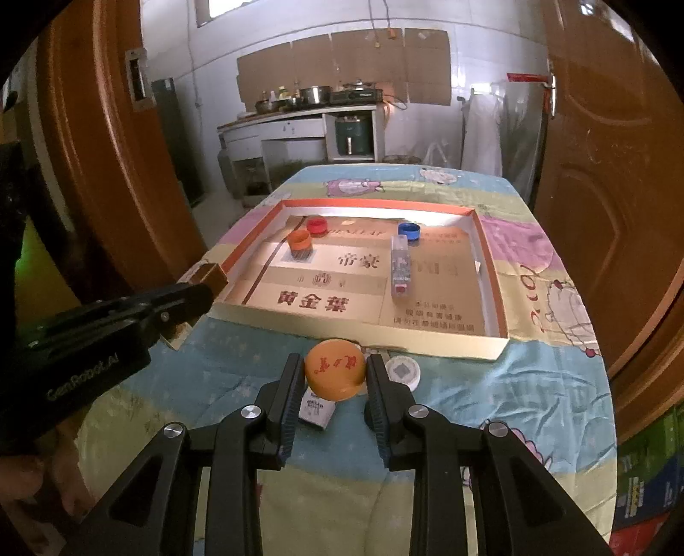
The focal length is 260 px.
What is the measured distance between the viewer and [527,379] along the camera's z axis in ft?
0.58

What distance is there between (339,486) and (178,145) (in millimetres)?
2990

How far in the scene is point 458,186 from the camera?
471 millimetres

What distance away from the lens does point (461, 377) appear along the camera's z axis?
0.617 ft

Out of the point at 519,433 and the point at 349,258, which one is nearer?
the point at 519,433

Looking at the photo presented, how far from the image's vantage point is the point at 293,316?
223 millimetres

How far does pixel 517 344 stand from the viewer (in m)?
0.20

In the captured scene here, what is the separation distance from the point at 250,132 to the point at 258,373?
1.93 meters

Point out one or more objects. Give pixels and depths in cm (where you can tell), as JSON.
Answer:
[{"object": "small white printed packet", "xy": [317, 412], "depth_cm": 17.8}, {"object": "red cap", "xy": [317, 226], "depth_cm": 36.0}, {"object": "blue cap", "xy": [409, 231], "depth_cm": 32.0}, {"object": "orange-brown cap", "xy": [299, 241], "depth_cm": 32.9}, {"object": "clear bottle", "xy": [401, 265]}]

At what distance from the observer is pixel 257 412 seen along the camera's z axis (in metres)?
0.08

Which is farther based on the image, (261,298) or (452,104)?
(452,104)

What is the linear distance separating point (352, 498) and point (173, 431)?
13.3 centimetres

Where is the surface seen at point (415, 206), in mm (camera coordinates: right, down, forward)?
(110, -122, 350)

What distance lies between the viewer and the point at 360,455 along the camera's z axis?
159 millimetres

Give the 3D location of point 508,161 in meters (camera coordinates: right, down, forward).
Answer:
(1.038, -0.798, 1.209)

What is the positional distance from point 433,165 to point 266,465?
55.53 inches

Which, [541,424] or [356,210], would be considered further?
[356,210]

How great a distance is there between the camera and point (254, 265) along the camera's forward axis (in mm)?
326
